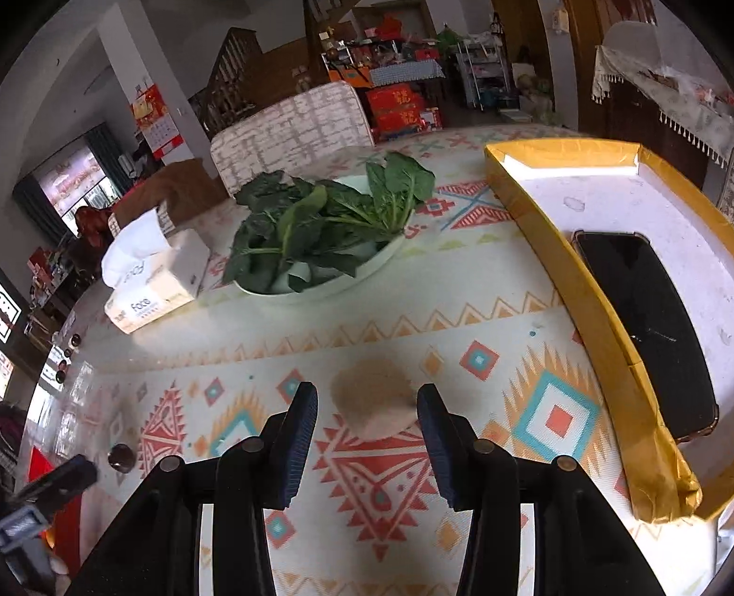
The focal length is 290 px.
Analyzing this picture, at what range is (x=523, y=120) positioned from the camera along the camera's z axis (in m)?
2.135

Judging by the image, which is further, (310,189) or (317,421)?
(310,189)

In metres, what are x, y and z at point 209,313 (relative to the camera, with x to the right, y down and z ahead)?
(-0.156, 0.014, 0.256)

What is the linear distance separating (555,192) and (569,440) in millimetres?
228

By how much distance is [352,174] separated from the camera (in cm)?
37.0

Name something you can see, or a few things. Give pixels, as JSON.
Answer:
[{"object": "phone", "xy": [646, 319]}]

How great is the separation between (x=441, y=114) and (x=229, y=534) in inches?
134.65

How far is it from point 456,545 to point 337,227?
19.8 cm

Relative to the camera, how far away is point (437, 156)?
343 millimetres

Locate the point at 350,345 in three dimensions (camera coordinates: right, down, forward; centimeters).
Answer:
(-1.0, 3.0, 18.2)

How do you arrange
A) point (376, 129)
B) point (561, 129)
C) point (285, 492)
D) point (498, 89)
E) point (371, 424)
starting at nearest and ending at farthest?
point (285, 492) → point (371, 424) → point (561, 129) → point (376, 129) → point (498, 89)

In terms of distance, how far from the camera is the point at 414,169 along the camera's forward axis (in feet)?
0.623

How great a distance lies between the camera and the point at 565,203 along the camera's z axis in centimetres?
21.2

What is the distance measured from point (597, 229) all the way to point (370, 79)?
2.547 m

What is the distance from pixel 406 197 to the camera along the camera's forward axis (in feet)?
0.651

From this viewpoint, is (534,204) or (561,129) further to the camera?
(561,129)

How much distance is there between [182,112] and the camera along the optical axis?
1750mm

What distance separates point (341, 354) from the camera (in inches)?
7.07
